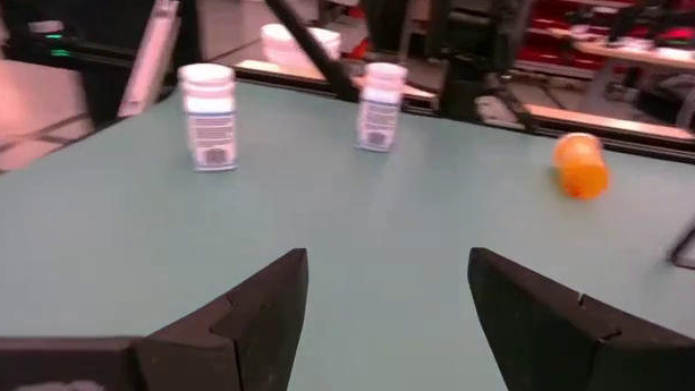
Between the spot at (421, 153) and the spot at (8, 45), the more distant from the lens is the spot at (8, 45).
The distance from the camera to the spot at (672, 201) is 0.366m.
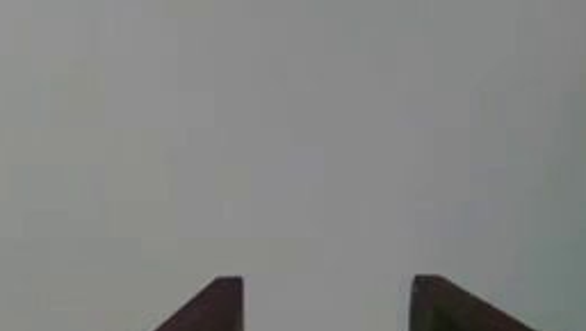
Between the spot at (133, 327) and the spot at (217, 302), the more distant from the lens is the spot at (133, 327).
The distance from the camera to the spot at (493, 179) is 0.268m.
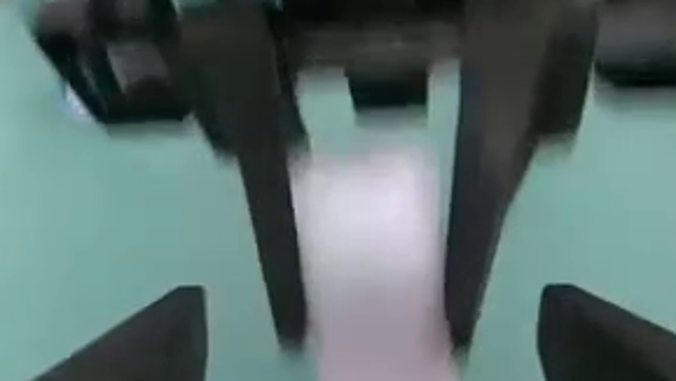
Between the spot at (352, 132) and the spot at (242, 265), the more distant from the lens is the spot at (352, 132).
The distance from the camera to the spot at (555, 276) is 0.312m.
